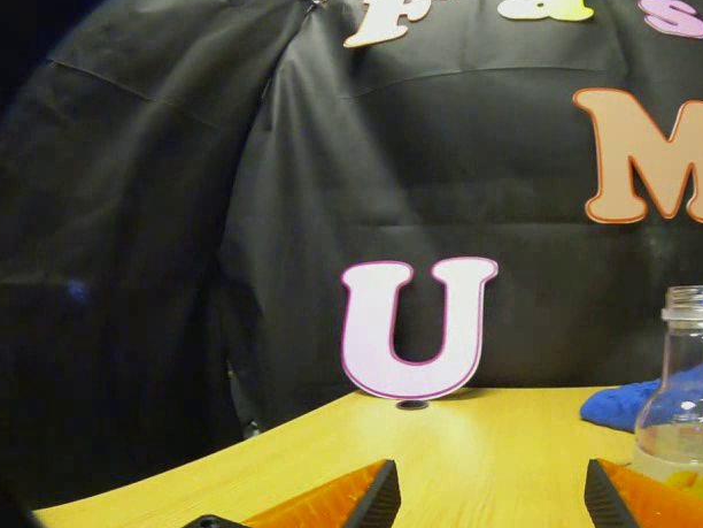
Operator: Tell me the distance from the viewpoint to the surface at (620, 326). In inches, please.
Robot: Roughly 24.3 in.
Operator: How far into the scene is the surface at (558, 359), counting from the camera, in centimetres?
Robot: About 68.3 cm.
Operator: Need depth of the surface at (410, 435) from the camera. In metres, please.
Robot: Estimated at 0.497 m.
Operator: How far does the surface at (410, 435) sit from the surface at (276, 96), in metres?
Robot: 1.032 m
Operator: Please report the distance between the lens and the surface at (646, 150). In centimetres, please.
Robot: Roughly 56.6 cm from the viewpoint.
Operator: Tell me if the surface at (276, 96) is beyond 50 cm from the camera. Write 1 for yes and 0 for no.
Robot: 1
